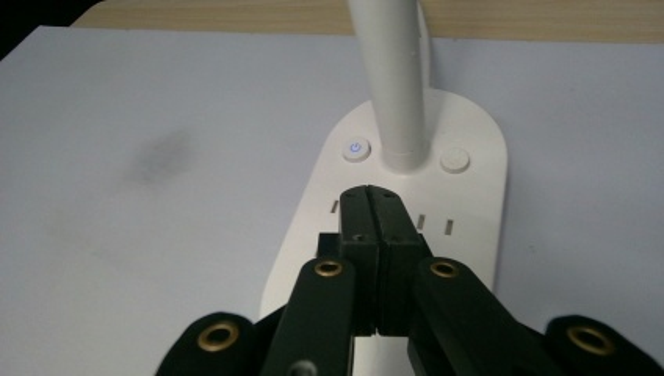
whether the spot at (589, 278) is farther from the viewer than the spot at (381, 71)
yes
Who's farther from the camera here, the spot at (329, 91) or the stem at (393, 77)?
the spot at (329, 91)
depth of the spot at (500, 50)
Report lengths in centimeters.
24.1 centimeters
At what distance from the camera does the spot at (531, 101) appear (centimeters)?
21.2 centimeters
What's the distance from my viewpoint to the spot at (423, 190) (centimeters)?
16.7 centimeters
